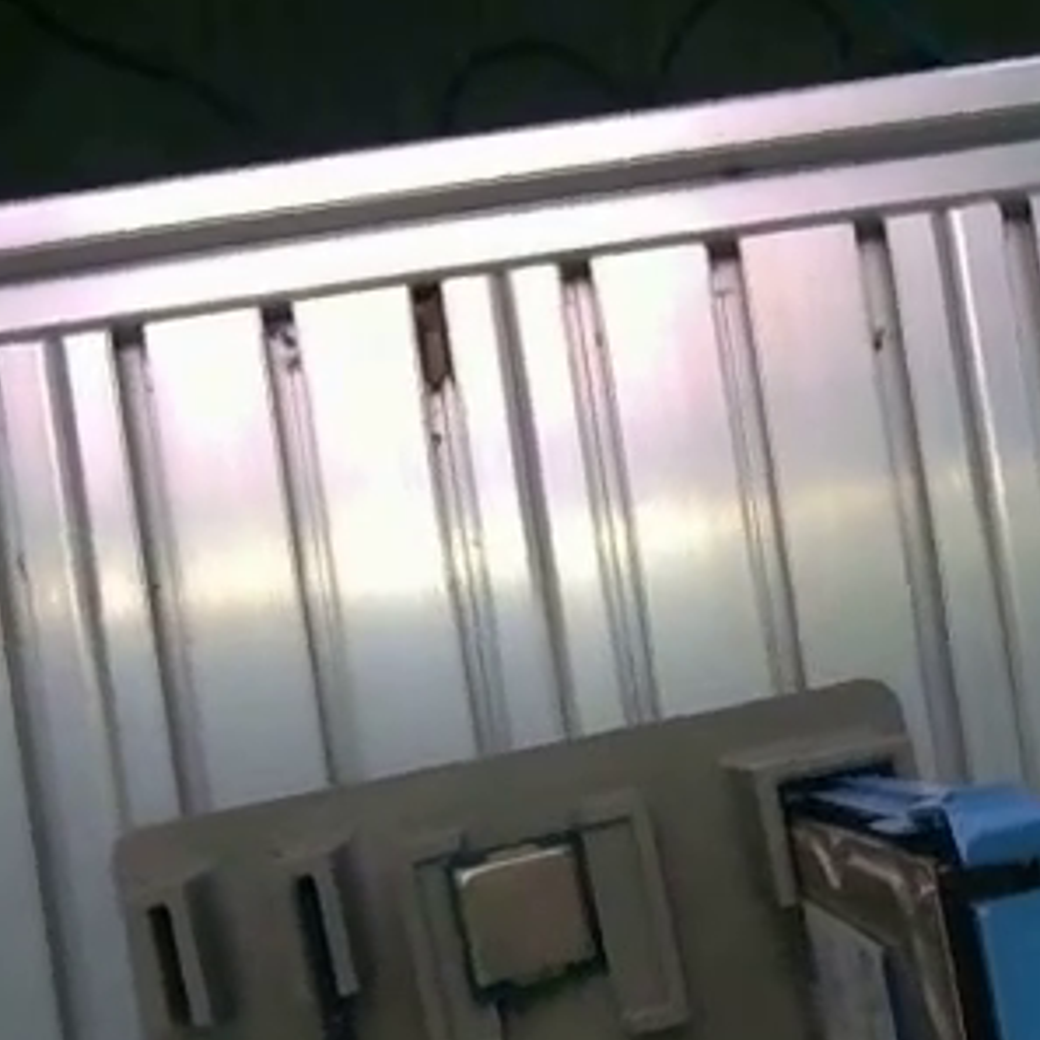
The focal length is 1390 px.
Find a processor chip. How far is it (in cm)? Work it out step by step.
Position in the image: (516, 915)
Edge pixels: (512, 850), (539, 983)
Span in the image = sqrt((539 - 512)^2 + (983 - 850)^2) = 136 px
Actual span ≈ 3.4 cm
Depth = focal length * actual span / span in the image = 1390 * 3.4 / 136 = 34.8 cm
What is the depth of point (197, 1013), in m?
0.333
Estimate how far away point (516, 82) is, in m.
1.206
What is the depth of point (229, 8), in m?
1.207
